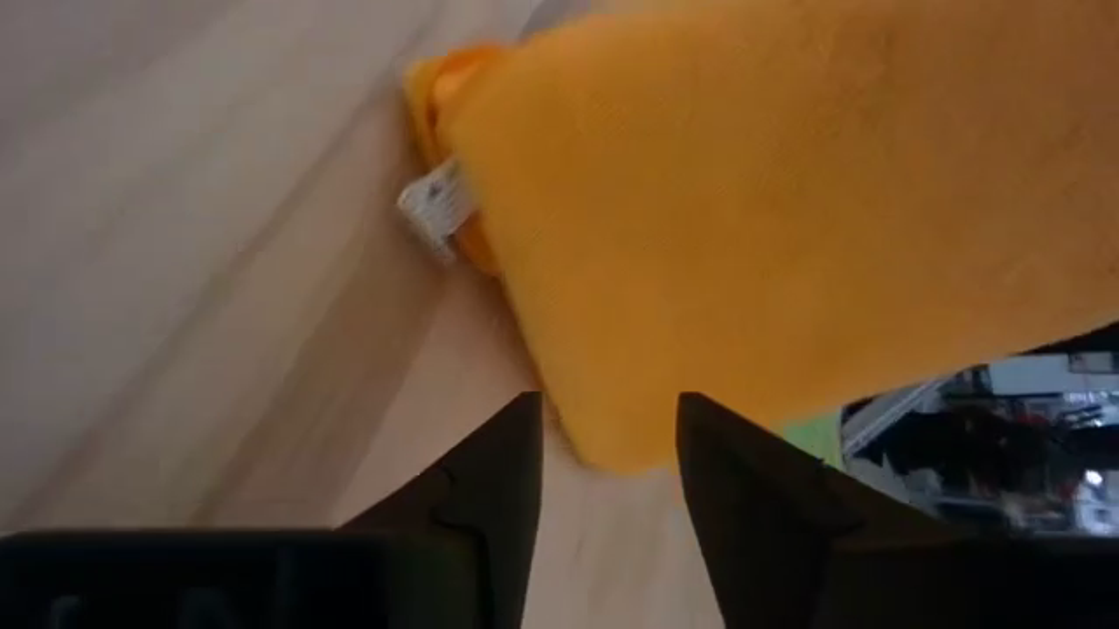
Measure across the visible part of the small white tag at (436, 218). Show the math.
Physical span ≈ 1.9 cm
Edges: (417, 232), (469, 197)
Span in the image = √((469 - 417)² + (232 - 197)²) = 63 px
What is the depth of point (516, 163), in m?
0.151
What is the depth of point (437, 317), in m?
0.167
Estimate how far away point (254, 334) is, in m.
0.124
